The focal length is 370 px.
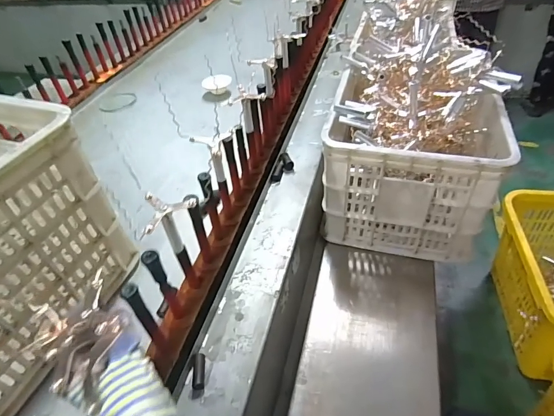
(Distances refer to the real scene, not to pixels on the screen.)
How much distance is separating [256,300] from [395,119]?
0.488m

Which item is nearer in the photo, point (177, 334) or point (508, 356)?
point (177, 334)

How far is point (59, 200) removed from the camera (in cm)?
50.1

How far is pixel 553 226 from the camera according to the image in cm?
140.2

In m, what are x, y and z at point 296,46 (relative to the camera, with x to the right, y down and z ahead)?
(0.055, -0.452, 1.016)

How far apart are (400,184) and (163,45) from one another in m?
1.254

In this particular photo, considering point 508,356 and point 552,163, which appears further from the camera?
point 552,163

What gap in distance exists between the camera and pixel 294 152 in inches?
34.38

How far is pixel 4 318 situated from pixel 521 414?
1.414 metres

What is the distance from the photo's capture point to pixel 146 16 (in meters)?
1.452

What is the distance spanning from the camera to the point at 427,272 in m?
0.822

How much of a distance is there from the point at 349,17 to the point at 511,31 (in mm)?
1599

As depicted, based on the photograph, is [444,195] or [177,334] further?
[444,195]

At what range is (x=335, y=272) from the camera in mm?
838

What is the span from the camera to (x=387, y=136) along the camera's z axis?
2.578ft

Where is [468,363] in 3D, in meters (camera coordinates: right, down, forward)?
(0.683, 0.553, 1.288)

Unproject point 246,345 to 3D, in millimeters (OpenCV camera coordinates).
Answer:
(-43, 198, 535)

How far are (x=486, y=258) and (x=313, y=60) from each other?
1204mm

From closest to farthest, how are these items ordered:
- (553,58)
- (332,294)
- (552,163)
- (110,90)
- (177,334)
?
1. (177,334)
2. (332,294)
3. (110,90)
4. (552,163)
5. (553,58)

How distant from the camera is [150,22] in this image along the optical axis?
58.42 inches

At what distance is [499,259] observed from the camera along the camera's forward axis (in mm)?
1446

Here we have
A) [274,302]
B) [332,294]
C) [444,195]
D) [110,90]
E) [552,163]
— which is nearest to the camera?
[274,302]
